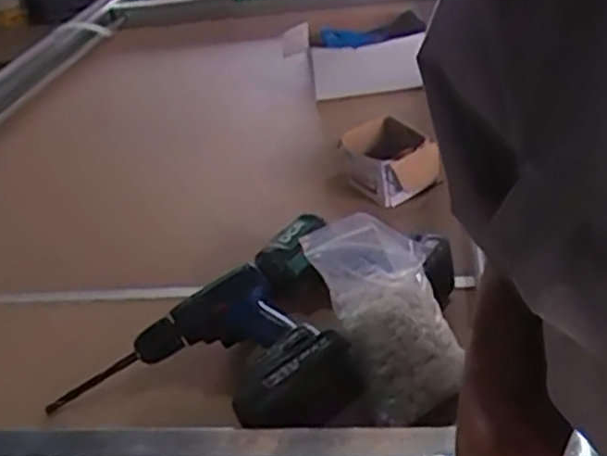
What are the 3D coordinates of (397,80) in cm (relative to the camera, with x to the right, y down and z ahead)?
(18.6, -29.2, 145.4)

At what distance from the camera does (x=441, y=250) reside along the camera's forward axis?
32.67 inches

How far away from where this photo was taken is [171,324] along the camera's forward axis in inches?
31.74

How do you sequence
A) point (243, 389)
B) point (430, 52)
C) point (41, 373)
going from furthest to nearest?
1. point (41, 373)
2. point (243, 389)
3. point (430, 52)

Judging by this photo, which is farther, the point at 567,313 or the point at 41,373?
the point at 41,373

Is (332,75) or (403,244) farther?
(332,75)

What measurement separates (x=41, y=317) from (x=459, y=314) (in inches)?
23.07

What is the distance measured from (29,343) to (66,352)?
70 mm

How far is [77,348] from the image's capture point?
1140 mm

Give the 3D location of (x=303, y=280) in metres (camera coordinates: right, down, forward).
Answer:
(0.001, 0.063, 0.894)

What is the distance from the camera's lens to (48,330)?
108.1 cm

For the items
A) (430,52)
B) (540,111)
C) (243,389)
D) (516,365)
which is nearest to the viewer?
(540,111)

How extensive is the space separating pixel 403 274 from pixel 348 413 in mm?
145

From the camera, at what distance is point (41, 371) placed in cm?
111.9

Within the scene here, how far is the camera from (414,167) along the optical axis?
3.436 feet

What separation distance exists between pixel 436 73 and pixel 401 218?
698mm

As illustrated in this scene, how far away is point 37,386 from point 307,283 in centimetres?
50.2

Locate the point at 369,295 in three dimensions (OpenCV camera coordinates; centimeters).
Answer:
(6.6, 6.7, 73.5)

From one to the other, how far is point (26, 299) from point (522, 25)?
886mm

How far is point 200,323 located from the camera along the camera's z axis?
0.798 metres

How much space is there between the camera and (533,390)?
395 millimetres

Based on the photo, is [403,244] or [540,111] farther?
[403,244]

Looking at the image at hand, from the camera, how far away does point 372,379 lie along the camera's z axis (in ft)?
2.286
